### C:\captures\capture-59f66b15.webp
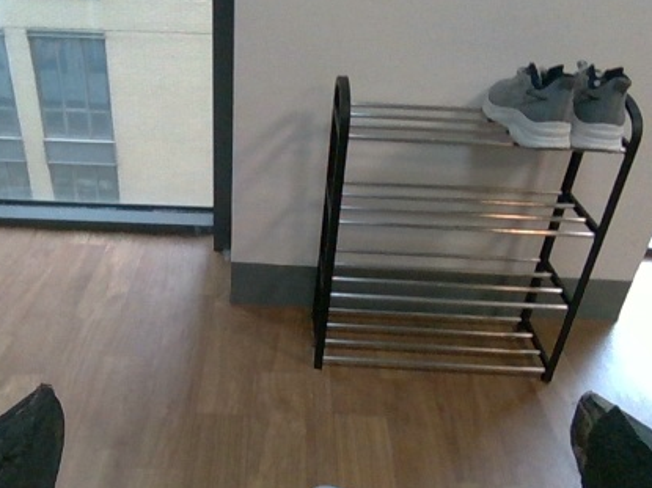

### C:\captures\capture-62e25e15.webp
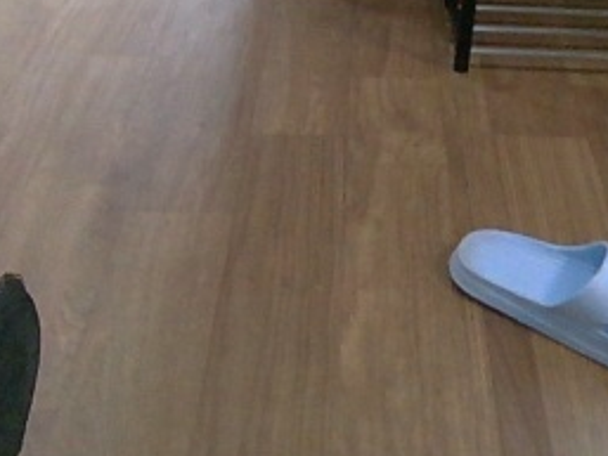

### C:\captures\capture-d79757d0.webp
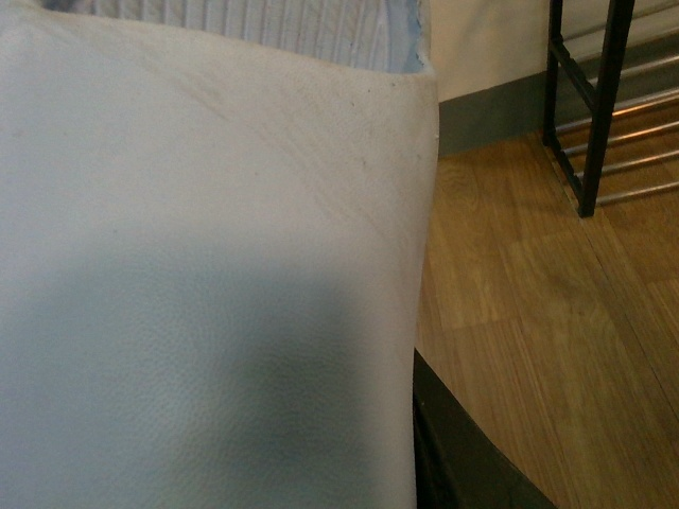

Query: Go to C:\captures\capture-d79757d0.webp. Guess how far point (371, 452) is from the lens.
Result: approx. 2.5 in
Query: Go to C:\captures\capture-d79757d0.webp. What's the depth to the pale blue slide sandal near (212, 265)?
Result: approx. 2.4 in
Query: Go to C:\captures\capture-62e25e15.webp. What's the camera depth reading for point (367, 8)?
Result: approx. 51.1 in
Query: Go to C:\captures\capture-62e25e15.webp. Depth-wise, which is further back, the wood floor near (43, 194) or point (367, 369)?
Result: the wood floor near (43, 194)
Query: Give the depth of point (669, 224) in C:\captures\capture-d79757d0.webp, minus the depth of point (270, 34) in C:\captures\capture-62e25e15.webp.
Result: -27.4 in
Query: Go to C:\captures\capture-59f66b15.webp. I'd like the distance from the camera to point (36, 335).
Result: approx. 44.7 in
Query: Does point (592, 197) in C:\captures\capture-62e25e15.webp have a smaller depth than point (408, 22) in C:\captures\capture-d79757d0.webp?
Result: no
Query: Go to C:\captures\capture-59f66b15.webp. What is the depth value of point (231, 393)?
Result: approx. 40.7 in
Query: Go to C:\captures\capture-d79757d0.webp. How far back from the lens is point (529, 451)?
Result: approx. 17.7 in
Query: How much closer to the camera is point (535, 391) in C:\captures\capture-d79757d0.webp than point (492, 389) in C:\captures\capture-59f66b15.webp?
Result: 23.8 in
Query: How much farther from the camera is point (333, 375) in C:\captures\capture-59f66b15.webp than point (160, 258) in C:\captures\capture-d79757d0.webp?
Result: 40.5 in
